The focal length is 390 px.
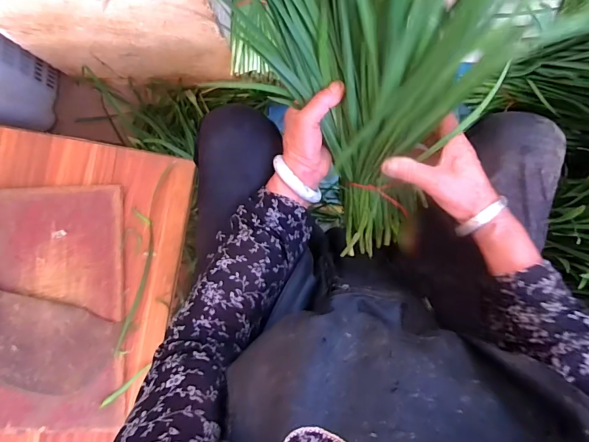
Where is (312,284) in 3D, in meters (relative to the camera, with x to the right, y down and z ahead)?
(0.021, 0.079, 0.498)

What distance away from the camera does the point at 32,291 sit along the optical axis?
0.615m

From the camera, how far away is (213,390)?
1.090 ft

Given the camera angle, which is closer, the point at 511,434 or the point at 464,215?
the point at 511,434

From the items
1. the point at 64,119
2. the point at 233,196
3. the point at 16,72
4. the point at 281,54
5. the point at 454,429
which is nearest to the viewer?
the point at 454,429

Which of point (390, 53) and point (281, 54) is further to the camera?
point (281, 54)

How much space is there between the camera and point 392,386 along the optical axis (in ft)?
0.962

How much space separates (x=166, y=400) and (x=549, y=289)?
0.344m

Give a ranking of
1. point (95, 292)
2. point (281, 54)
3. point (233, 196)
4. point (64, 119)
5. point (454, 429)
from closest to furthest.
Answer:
point (454, 429), point (281, 54), point (233, 196), point (95, 292), point (64, 119)

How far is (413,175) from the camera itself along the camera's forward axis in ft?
1.279

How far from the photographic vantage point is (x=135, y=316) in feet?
2.029

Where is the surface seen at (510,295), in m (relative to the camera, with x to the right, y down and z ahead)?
(0.202, 0.068, 0.378)

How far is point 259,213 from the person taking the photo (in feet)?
1.386

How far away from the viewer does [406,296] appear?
48.7 centimetres

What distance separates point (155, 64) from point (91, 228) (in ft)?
1.259

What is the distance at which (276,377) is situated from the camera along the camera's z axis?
316 millimetres

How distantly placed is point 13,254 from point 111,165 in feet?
0.700

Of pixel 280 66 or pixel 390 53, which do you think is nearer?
pixel 390 53

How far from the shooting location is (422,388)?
11.61 inches

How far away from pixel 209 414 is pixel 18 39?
0.755 meters

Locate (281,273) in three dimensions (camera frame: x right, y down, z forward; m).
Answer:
(-0.016, 0.059, 0.450)

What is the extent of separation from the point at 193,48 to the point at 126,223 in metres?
0.356

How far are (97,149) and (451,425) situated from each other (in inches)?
24.36
